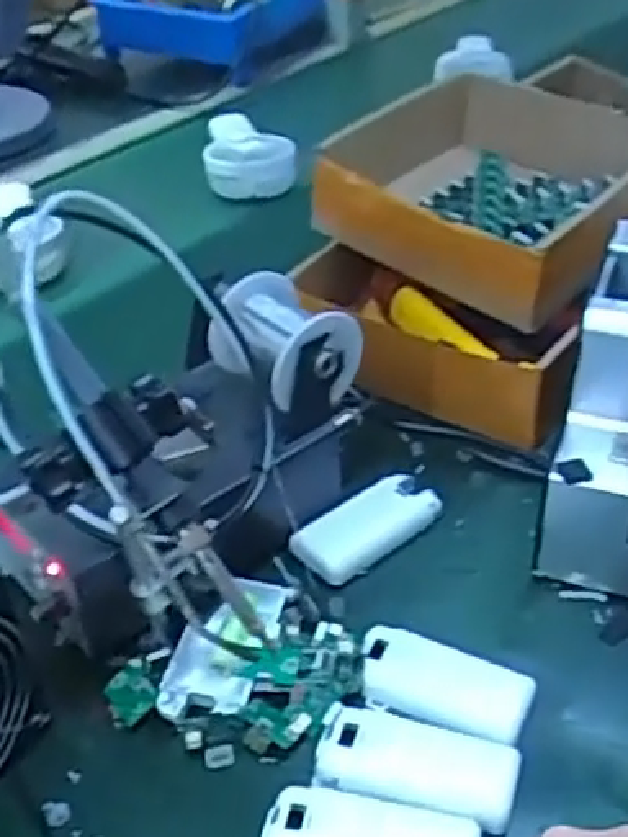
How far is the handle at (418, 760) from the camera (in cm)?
49.4
